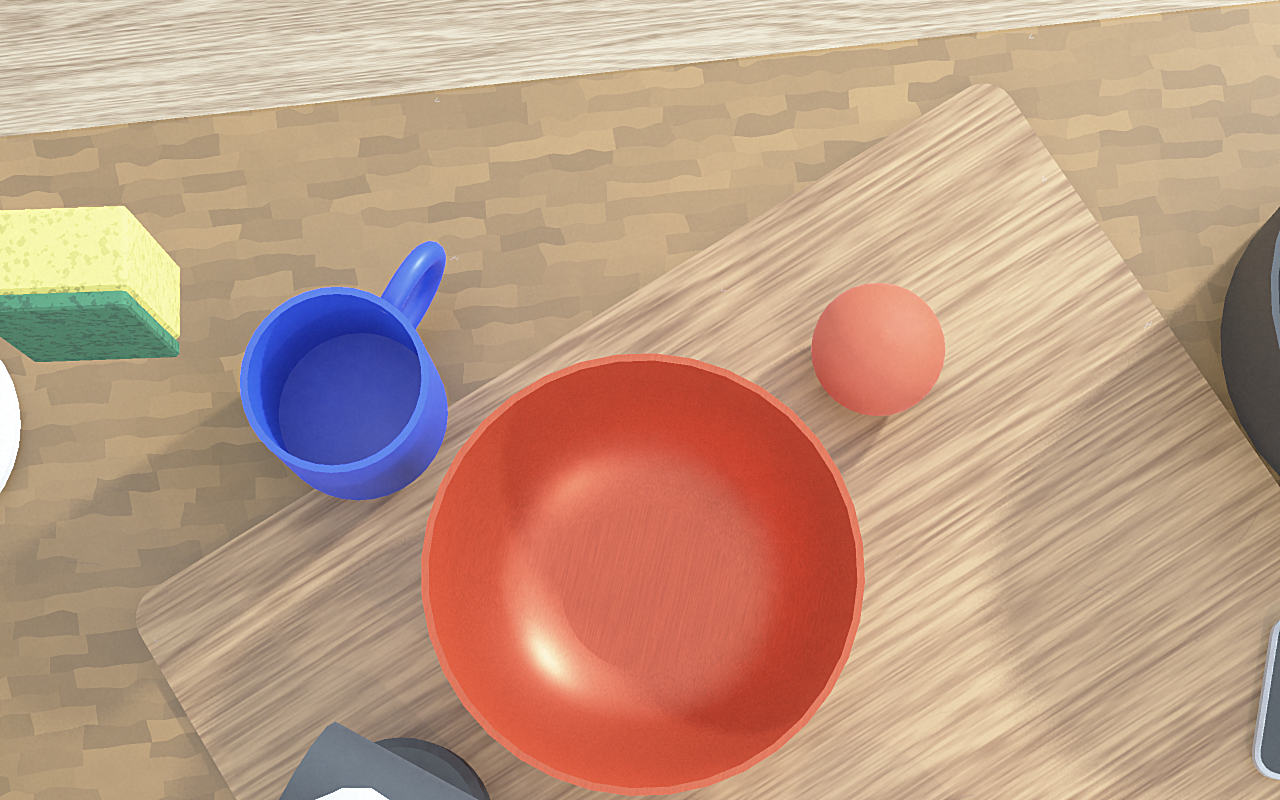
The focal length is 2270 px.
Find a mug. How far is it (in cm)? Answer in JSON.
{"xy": [350, 383], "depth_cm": 99.0}
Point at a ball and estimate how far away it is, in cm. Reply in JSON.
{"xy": [878, 349], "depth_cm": 93.7}
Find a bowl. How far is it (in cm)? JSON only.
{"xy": [642, 574], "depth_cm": 97.3}
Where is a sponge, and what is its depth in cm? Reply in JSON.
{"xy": [86, 286], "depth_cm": 78.4}
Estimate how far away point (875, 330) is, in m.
0.938
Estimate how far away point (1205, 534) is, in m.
0.977
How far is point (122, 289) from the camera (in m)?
0.785
